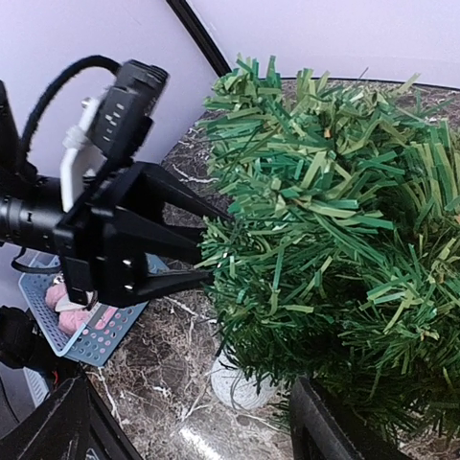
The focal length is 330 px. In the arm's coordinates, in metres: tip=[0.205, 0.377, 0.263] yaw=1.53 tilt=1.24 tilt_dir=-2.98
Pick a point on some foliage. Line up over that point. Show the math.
Foliage: pixel (356, 263)
Spot straight below the gripper: (326, 438)
Offset right in the picture ~ 0.059 m
Offset up in the picture ~ 0.029 m
Picture right, in the arm's axes = (cos(yaw), sin(yaw)) = (cos(1.53), sin(1.53)) = (0.041, 0.999)
Picture up, in the arm's axes = (-sin(yaw), cos(yaw)) = (-0.999, 0.041)
Move = offset right * picture right + offset up * picture up = 0.059 * (0.041, 0.999) + 0.029 * (-0.999, 0.041) = (-0.027, 0.060) m
Goal = tip + move = (0.205, 0.377) + (-0.027, 0.060) = (0.178, 0.437) m
Length of the move = sqrt((-0.027)**2 + 0.060**2) = 0.066 m
Already lined up (within 0.02 m)? 0.066 >= 0.02, so no
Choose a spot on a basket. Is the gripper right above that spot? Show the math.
Basket: pixel (94, 342)
Spot straight below the gripper: (326, 438)
Offset right in the picture ~ -0.282 m
Offset up in the picture ~ 0.154 m
Picture right, in the arm's axes = (cos(yaw), sin(yaw)) = (cos(1.53), sin(1.53)) = (0.041, 0.999)
Picture up, in the arm's axes = (-sin(yaw), cos(yaw)) = (-0.999, 0.041)
Move = offset right * picture right + offset up * picture up = -0.282 * (0.041, 0.999) + 0.154 * (-0.999, 0.041) = (-0.165, -0.275) m
Goal = tip + move = (0.205, 0.377) + (-0.165, -0.275) = (0.040, 0.102) m
Length of the move = sqrt((-0.165)**2 + (-0.275)**2) = 0.321 m
Lined up (within 0.02 m)? 0.321 >= 0.02, so no
